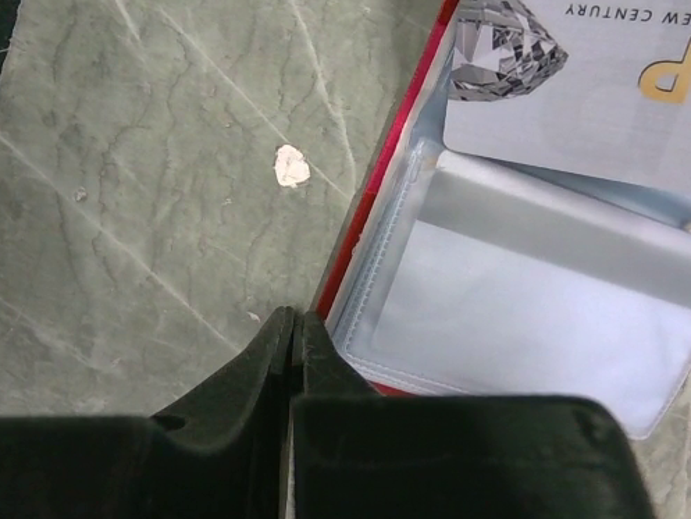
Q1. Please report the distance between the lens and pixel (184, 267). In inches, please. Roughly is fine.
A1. 6 inches

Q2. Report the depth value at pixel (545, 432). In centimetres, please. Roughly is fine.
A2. 3 centimetres

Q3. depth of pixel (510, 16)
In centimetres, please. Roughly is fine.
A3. 11 centimetres

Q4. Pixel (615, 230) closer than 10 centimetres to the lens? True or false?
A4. False

